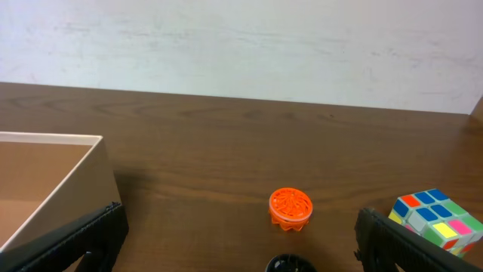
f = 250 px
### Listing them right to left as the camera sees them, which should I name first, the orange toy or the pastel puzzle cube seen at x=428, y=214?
the pastel puzzle cube

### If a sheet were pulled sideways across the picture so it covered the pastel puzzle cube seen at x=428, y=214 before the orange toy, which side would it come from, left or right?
right

